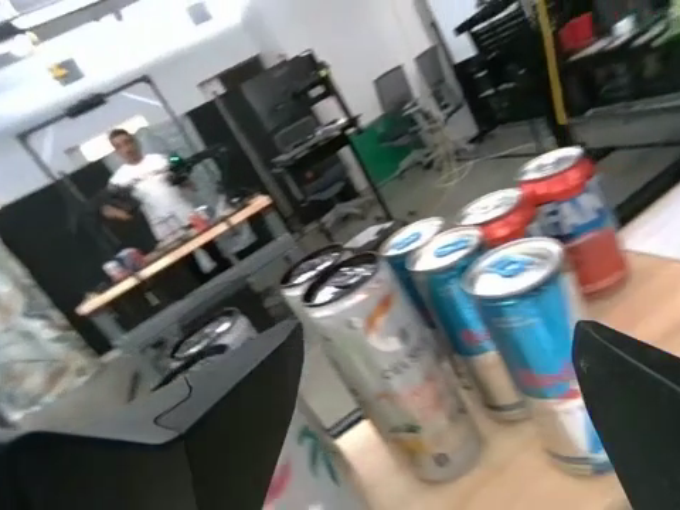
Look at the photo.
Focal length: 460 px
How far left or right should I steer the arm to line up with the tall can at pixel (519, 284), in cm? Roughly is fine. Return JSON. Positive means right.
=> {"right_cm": 5}
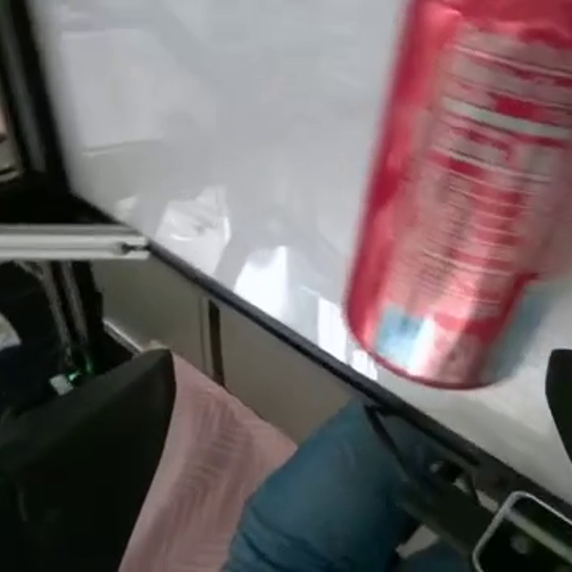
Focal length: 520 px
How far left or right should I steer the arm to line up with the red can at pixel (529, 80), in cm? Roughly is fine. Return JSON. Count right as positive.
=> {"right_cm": 3}
